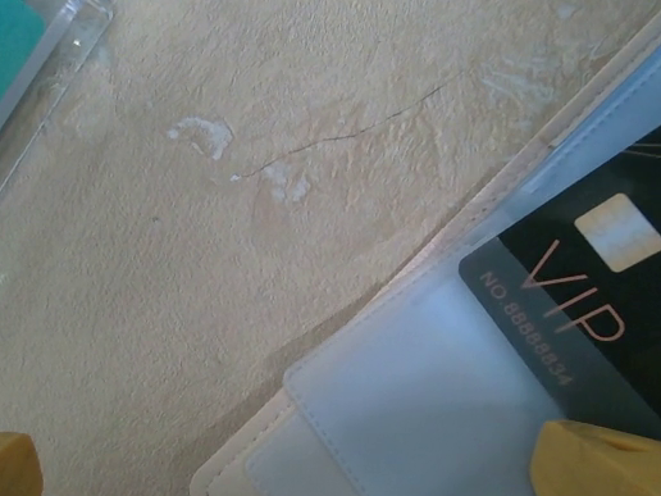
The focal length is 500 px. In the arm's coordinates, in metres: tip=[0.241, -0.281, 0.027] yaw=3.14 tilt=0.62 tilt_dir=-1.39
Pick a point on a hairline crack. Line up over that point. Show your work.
Hairline crack: pixel (367, 128)
Spot straight below the gripper: (286, 438)
Gap right in the picture ≈ 0.018 m
Gap up in the picture ≈ 0.067 m
Picture right, in the arm's axes = (cos(yaw), sin(yaw)) = (cos(3.14), sin(3.14)) = (-1.000, 0.002)
Picture up, in the arm's axes = (-sin(yaw), cos(yaw)) = (-0.002, -1.000)
Move = gap right × picture right + gap up × picture up = 0.018 × (-1.000, 0.002) + 0.067 × (-0.002, -1.000) = (-0.018, -0.067) m
Target = tip + move = (0.241, -0.281) + (-0.018, -0.067) = (0.223, -0.348) m
Distance to move = √((-0.018)² + (-0.067)²) = 0.069 m
Lined up to begin with (within 0.02 m)? 0.069 ≥ 0.02, so no
